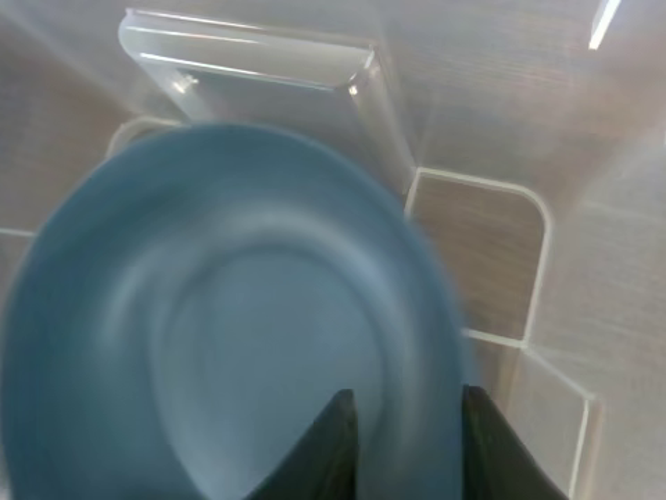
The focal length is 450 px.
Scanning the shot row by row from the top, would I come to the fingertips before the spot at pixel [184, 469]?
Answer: Yes.
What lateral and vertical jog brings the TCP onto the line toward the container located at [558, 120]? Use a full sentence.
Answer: To center the container on the tool axis, the gripper moves 3.2 in right and 1.4 in up.
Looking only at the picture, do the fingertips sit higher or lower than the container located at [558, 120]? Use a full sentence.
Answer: In the picture, the fingertips appear lower than the container located at [558, 120].
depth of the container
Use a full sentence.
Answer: The container lies at roughly 9.2 in from the camera.
